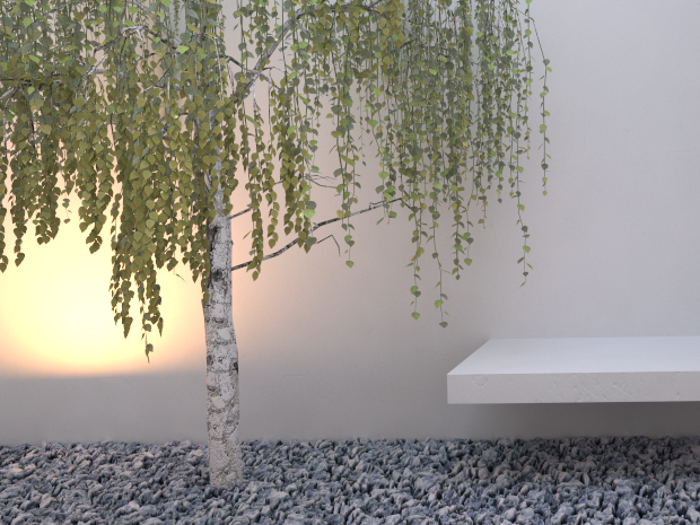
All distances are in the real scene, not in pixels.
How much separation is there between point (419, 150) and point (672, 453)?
1.51 metres

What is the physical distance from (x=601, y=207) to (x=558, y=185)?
7.6 inches

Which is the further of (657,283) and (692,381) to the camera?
(657,283)

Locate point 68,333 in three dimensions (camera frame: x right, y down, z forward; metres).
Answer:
(-1.10, 0.30, 4.47)

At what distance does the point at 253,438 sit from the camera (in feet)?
13.9

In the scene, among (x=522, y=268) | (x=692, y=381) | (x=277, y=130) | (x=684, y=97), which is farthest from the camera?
(x=522, y=268)

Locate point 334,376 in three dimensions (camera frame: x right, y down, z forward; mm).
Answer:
(-48, 468, 4102)

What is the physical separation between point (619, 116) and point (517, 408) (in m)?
1.24

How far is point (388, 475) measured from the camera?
3.61 m

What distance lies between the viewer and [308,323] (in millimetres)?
4119

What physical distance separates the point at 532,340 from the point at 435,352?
1.35 feet

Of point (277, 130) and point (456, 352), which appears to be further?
point (456, 352)

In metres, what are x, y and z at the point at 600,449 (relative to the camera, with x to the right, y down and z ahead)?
(0.94, 0.72, 3.55)

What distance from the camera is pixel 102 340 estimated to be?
174 inches

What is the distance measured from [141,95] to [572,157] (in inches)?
68.4

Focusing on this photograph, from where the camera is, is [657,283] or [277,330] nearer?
[657,283]

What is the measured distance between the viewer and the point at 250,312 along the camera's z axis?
4.20 m

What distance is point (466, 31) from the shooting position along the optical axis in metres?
3.23

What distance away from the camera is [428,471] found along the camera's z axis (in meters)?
3.52

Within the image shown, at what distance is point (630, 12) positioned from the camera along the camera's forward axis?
3.57m

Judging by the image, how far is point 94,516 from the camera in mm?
3445

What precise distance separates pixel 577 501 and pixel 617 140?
1.43 meters

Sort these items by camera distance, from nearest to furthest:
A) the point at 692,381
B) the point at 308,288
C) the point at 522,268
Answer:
the point at 692,381 → the point at 522,268 → the point at 308,288
